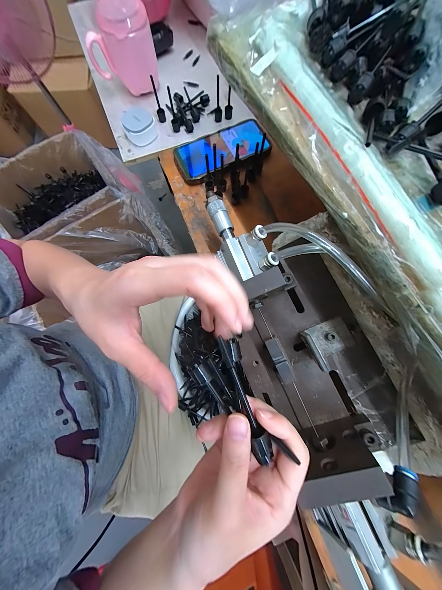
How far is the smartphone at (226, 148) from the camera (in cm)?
32.7
